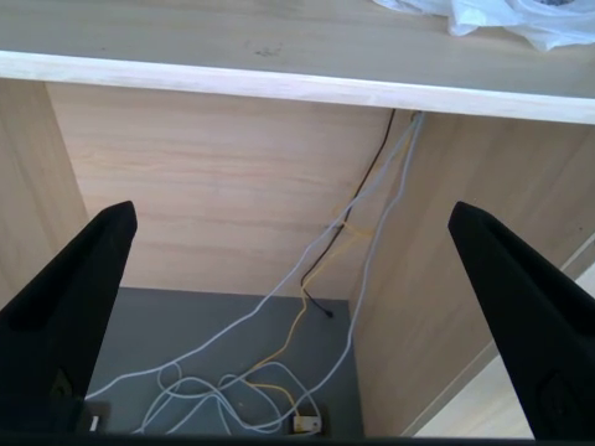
Operator: What's the camera's distance to the surface at (244, 236) (cm)? Reply in plain English.
Robot: The scene depth at the surface at (244, 236) is 104.6 cm.
Operator: What's the camera's distance to the surface at (578, 273) (cm)? Reply in plain English.
Robot: The scene depth at the surface at (578, 273) is 42.5 cm.
Operator: What's the camera's distance to the surface at (357, 136) (cm)? Reply in plain English.
Robot: The scene depth at the surface at (357, 136) is 84.9 cm.
Operator: What's the camera's distance to the surface at (71, 202) (cm)? Reply in plain English.
Robot: The scene depth at the surface at (71, 202) is 88.8 cm.
Operator: What's the camera's distance to the surface at (423, 389) (cm)? Reply in plain English.
Robot: The scene depth at the surface at (423, 389) is 73.4 cm.
Operator: What's the camera's distance to the surface at (288, 380) (cm)? Reply in plain English.
Robot: The scene depth at the surface at (288, 380) is 106.5 cm.
